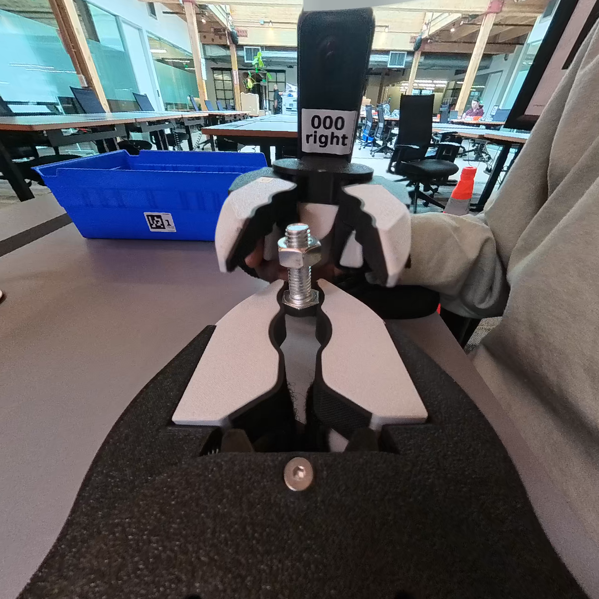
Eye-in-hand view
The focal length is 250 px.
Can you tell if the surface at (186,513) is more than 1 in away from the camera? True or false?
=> true
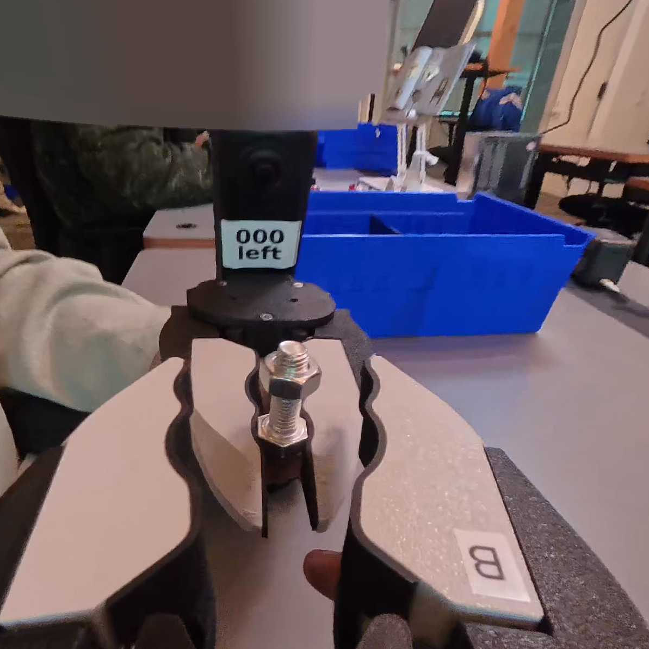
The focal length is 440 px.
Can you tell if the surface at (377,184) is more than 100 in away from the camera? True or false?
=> false
